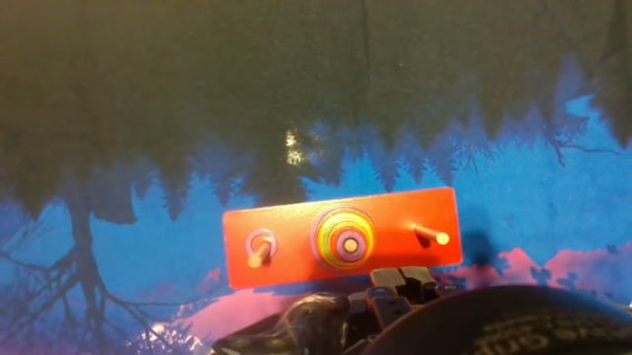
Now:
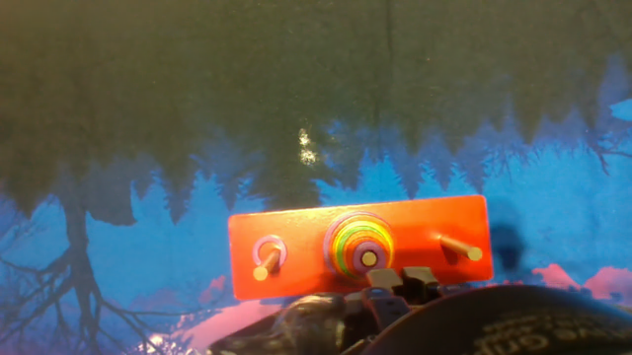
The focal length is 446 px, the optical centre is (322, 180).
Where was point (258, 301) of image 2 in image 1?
[251, 289]
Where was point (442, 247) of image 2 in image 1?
[417, 234]
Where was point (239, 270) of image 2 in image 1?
[233, 262]
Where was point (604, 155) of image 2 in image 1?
[560, 148]
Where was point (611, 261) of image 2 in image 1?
[569, 244]
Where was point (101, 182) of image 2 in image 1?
[103, 185]
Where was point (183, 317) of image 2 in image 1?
[182, 306]
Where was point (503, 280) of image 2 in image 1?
[472, 264]
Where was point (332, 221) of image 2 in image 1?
[317, 214]
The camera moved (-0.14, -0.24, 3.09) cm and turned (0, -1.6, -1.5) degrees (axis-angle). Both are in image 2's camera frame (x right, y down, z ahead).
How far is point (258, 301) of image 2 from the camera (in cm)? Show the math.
Match in image 1: (251, 289)
Lens distortion: small
With the camera's turn undone = (251, 289) rotated by (0, 1.6, 1.5) degrees = (261, 287)
Shift in y = 287 − 301 = -14 px
Pixels from centre = 287 − 180 = 107 px
Depth = (focal length × move down − pixels from centre × move ahead) / shift = (446 × (-0.24) − 107 × 3.09) / (-14) = (-107.04 − 330.63) / (-14) = -437.67 / (-14) = 31.3 cm
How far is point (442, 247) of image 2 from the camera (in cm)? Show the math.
Match in image 1: (417, 234)
Lens distortion: small
With the camera's turn undone = (417, 234) rotated by (0, 1.6, 1.5) degrees = (429, 237)
Shift in x = 429 − 442 = -13 px
Pixels from centre = 429 − 322 = 107 px
Depth = (focal length × move right − pixels from centre × move ahead) / shift = (446 × (-0.14) − 107 × 3.09) / (-13) = (-62.44 − 330.63) / (-13) = -393.07 / (-13) = 30.2 cm
